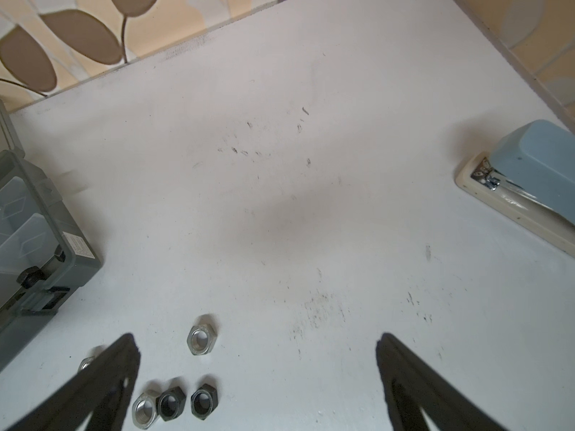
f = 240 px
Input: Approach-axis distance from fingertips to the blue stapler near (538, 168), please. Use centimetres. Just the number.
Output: 10.6
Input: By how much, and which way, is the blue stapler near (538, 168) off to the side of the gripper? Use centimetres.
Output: right: 20.2
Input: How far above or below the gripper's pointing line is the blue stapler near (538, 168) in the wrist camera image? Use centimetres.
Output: up: 3.6
